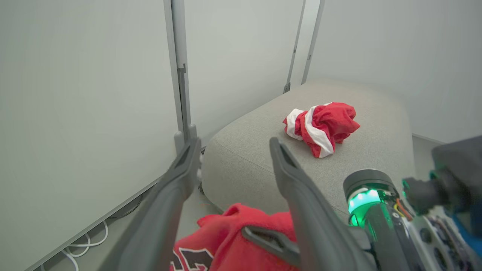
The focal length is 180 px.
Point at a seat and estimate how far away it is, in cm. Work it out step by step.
Pixel: (244, 161)
Edge pixels: (211, 138), (413, 158)
Size in the image = √((413 - 211)² + (158 - 138)²) = 203 px
Actual size ≈ 59.3 cm
Distance from the camera = focal length × actual size / size in the image = 180 × 59.3 / 203 = 52.6 cm
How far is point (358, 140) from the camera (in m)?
0.524
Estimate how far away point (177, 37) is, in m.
0.609
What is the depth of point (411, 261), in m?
0.094
